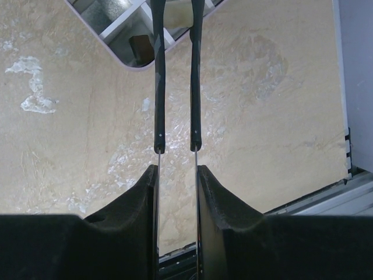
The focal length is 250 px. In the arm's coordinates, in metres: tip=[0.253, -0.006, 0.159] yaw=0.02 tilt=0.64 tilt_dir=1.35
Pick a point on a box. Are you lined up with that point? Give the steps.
Box: at (116, 34)
Going straight down, the gripper lands at: (157, 121)
Offset right in the image ≈ -0.038 m
Offset up in the image ≈ 0.089 m
Image right, in the arm's axes = (cos(yaw), sin(yaw)) = (cos(0.02), sin(0.02)) = (1.000, 0.020)
Image up, in the arm's axes = (-sin(yaw), cos(yaw)) = (-0.020, 1.000)
Move = offset right · image right + offset up · image up = -0.038 · (1.000, 0.020) + 0.089 · (-0.020, 1.000) = (-0.040, 0.088) m
Goal = tip + move = (0.253, -0.006) + (-0.040, 0.088) = (0.213, 0.082) m
Length of the move = √((-0.040)² + 0.088²) = 0.097 m
Lined up (within 0.02 m)? 0.097 ≥ 0.02, so no
